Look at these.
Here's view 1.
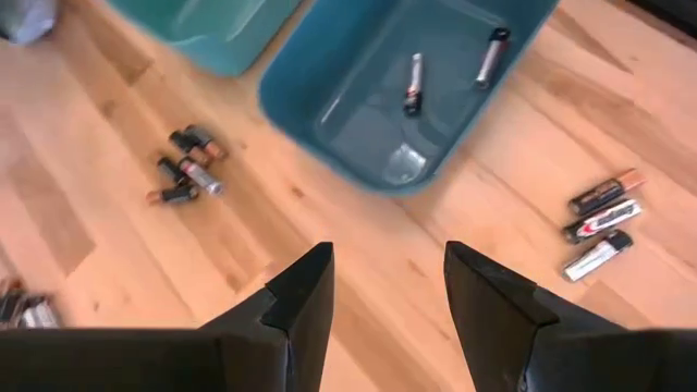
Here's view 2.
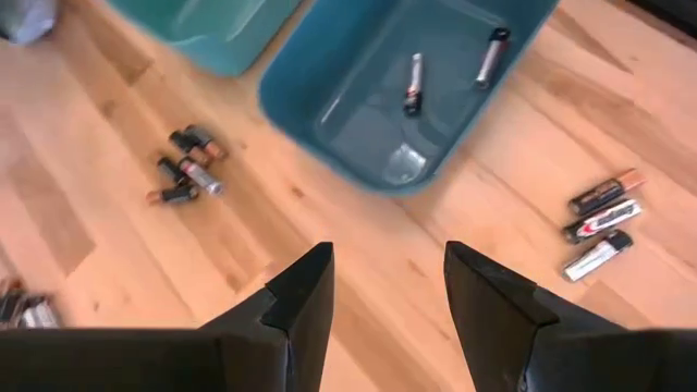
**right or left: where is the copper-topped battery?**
Right

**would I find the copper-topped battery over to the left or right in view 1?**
Right

